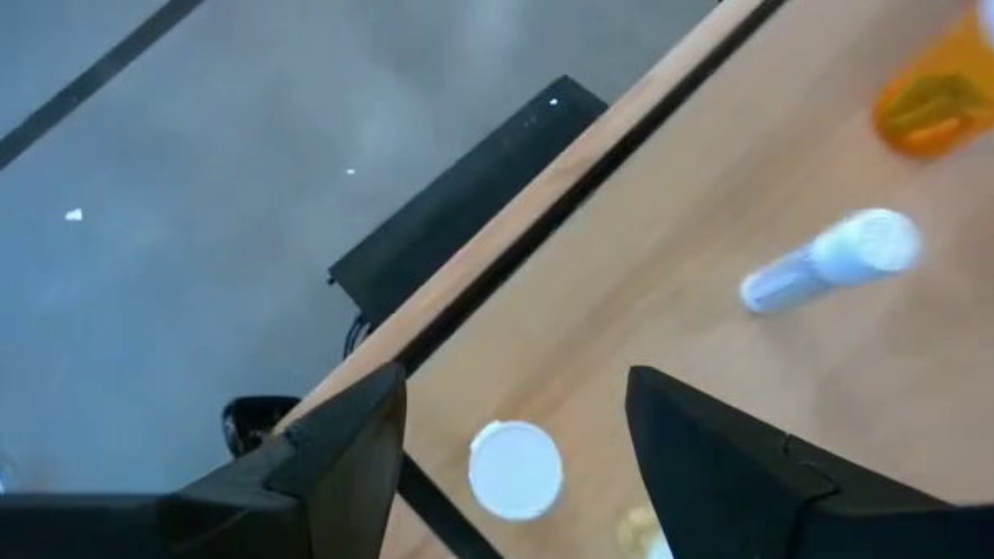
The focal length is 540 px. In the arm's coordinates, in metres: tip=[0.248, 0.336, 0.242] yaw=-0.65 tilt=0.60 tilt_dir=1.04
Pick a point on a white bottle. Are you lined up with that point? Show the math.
White bottle: pixel (867, 249)
Spot straight below the gripper: (526, 410)
Error right in the image ≈ 0.093 m
Error up in the image ≈ 0.039 m
Image right, in the arm's axes = (cos(yaw), sin(yaw)) = (cos(-0.65), sin(-0.65)) = (0.796, -0.605)
Image up, in the arm's axes = (-sin(yaw), cos(yaw)) = (0.605, 0.796)
Move = error right · image right + error up · image up = 0.093 · (0.796, -0.605) + 0.039 · (0.605, 0.796) = (0.098, -0.025) m
New position = tip + move = (0.248, 0.336) + (0.098, -0.025) = (0.346, 0.311) m
Length of the move = √(0.098² + (-0.025)²) = 0.101 m
Lined up (within 0.02 m)? 0.101 ≥ 0.02, so no
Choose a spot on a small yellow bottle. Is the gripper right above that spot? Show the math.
Small yellow bottle: pixel (941, 105)
Spot straight below the gripper: (526, 410)
Error right in the image ≈ 0.161 m
Error up in the image ≈ 0.112 m
Image right, in the arm's axes = (cos(yaw), sin(yaw)) = (cos(-0.65), sin(-0.65)) = (0.796, -0.605)
Image up, in the arm's axes = (-sin(yaw), cos(yaw)) = (0.605, 0.796)
Move = error right · image right + error up · image up = 0.161 · (0.796, -0.605) + 0.112 · (0.605, 0.796) = (0.196, -0.008) m
New position = tip + move = (0.248, 0.336) + (0.196, -0.008) = (0.444, 0.328) m
Length of the move = √(0.196² + (-0.008)²) = 0.196 m
Lined up (within 0.02 m)? 0.196 ≥ 0.02, so no
